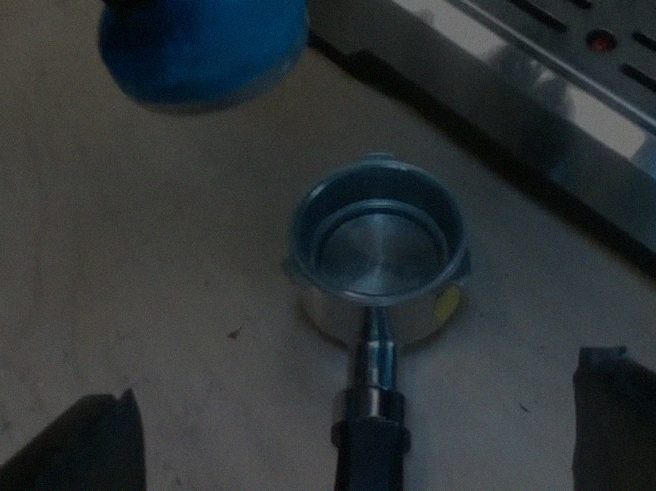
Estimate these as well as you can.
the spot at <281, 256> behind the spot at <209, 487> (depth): 4.4 cm
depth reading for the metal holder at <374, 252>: 29.1 cm
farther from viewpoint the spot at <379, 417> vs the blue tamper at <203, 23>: the spot at <379, 417>
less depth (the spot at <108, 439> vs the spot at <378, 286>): the spot at <108, 439>
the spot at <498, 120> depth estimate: 30.2 cm
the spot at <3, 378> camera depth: 29.0 cm
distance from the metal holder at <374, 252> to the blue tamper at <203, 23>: 12.8 cm
